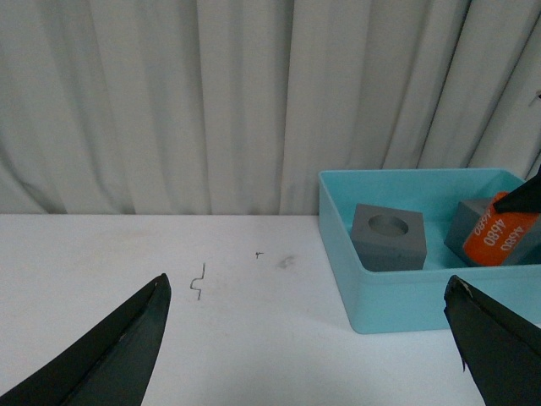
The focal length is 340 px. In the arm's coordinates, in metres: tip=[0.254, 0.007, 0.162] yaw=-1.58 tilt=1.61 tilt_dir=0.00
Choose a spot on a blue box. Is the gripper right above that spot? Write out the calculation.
Blue box: at (391, 295)
Where the gripper would land: below the image
Error right in the image ≈ 0.125 m
Error up in the image ≈ 0.189 m
Image right, in the arm's axes = (cos(yaw), sin(yaw)) = (cos(-1.58), sin(-1.58)) = (-0.009, -1.000)
Image up, in the arm's axes = (-sin(yaw), cos(yaw)) = (1.000, -0.009)
Move = error right × image right + error up × image up = 0.125 × (-0.009, -1.000) + 0.189 × (1.000, -0.009) = (0.188, -0.127) m
Target = tip + move = (0.254, 0.007) + (0.188, -0.127) = (0.442, -0.120) m
Distance to move = √(0.188² + (-0.127)²) = 0.227 m
Lined up (within 0.02 m)? 0.227 ≥ 0.02, so no
